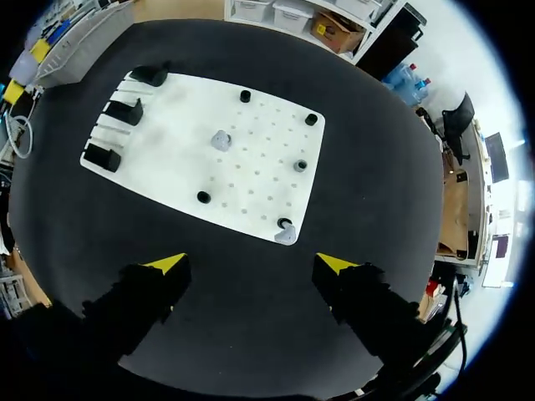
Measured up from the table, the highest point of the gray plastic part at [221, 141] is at 3.8 centimetres.
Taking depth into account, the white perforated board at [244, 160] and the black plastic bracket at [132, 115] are 13.6 centimetres apart.
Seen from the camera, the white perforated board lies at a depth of 17.5 centimetres.
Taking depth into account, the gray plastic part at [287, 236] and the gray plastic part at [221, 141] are 9.6 centimetres apart.
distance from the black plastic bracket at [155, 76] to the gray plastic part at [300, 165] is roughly 20.0 centimetres
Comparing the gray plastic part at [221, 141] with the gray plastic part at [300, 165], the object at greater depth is the gray plastic part at [300, 165].
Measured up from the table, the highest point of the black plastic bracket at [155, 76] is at 3.5 centimetres.
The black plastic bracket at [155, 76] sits 14.7 centimetres from the camera.
